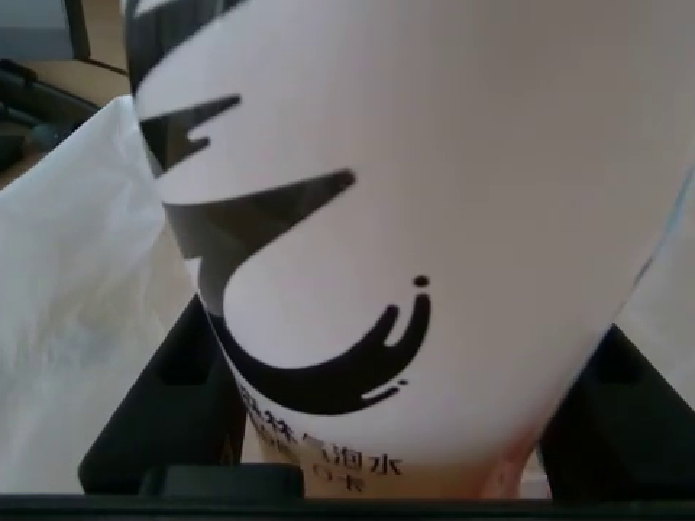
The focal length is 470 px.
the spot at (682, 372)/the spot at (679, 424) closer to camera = The spot at (679, 424).
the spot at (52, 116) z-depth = 0.380 metres.
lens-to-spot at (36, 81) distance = 0.376 metres.
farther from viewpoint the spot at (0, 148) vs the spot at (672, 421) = The spot at (0, 148).
